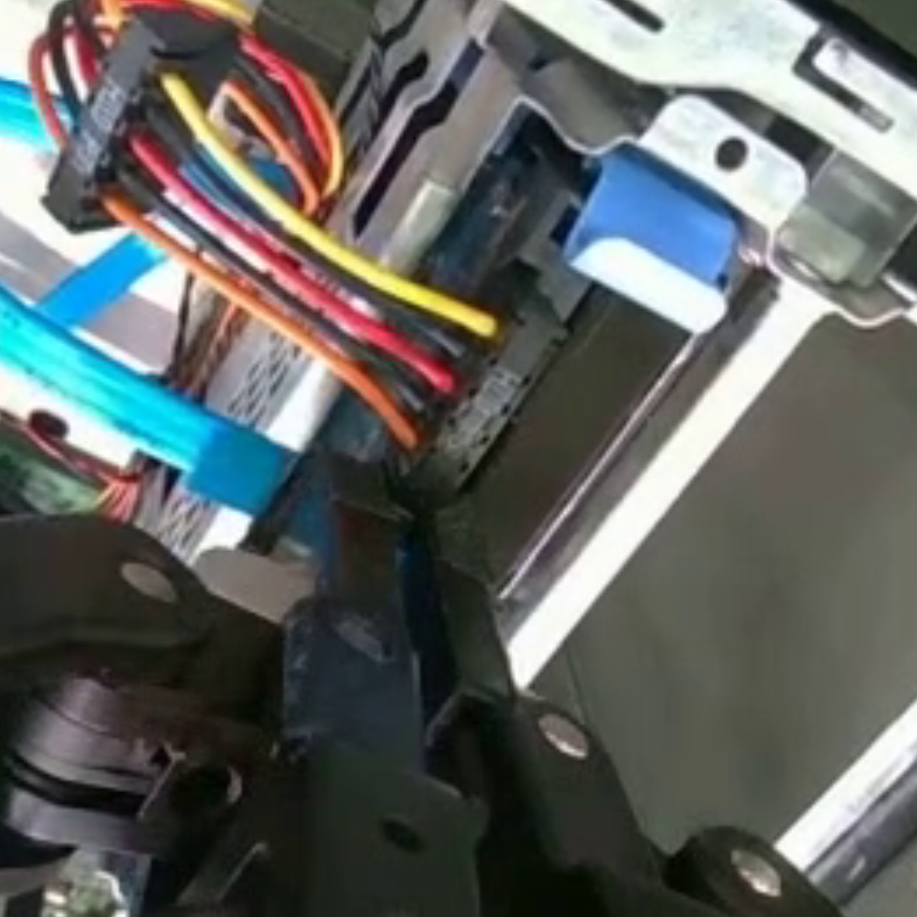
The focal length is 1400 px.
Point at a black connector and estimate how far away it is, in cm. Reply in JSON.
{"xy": [162, 43], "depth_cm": 13.8}
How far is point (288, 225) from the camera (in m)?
0.14
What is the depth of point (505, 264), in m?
0.15
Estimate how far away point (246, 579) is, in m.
0.13
